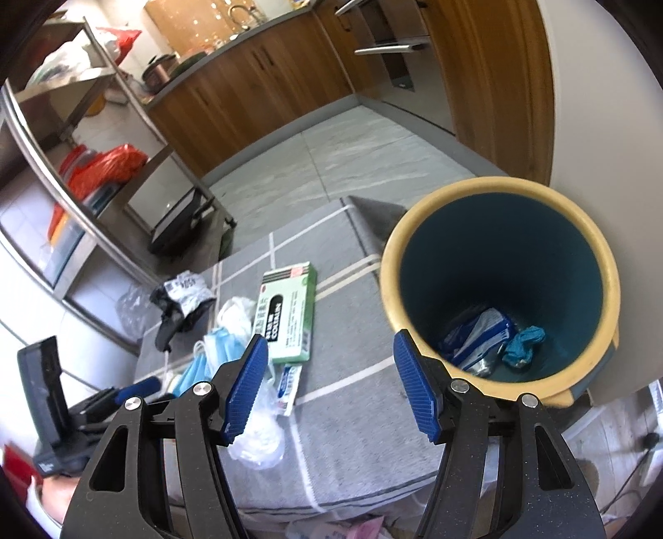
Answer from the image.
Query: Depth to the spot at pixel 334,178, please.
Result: Approximately 93.0 centimetres
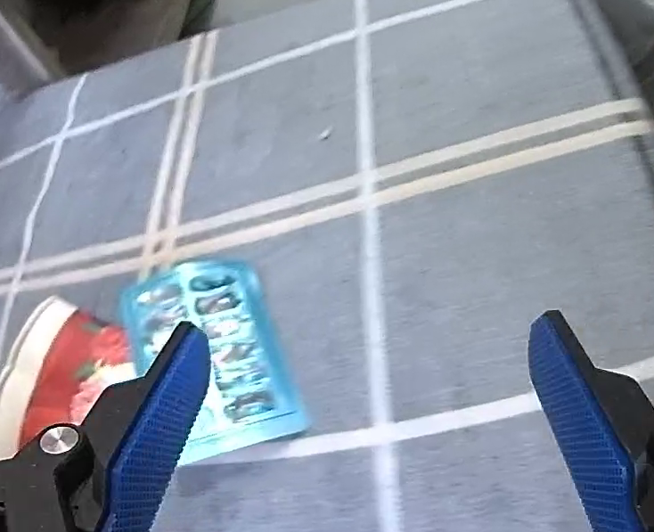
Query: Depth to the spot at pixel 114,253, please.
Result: Approximately 31.2 centimetres
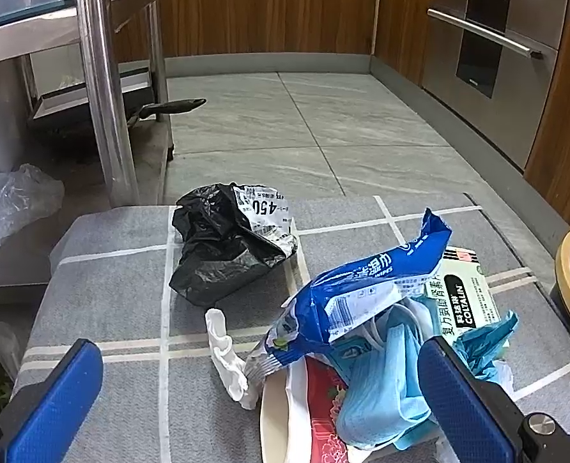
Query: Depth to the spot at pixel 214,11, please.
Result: Approximately 142.9 centimetres
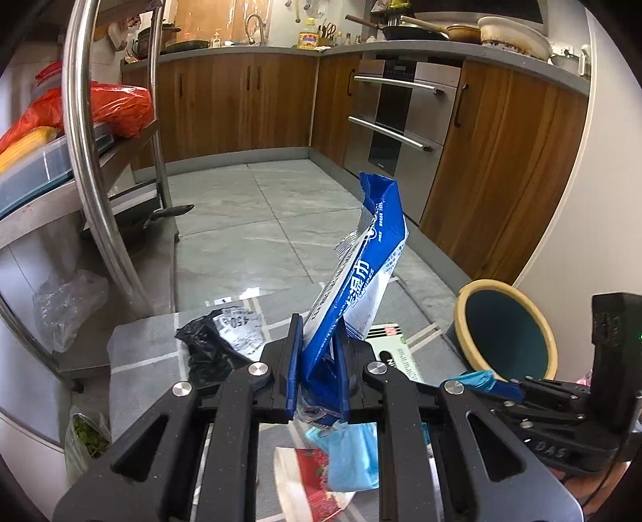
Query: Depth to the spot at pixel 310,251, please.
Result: Approximately 86.4 centimetres
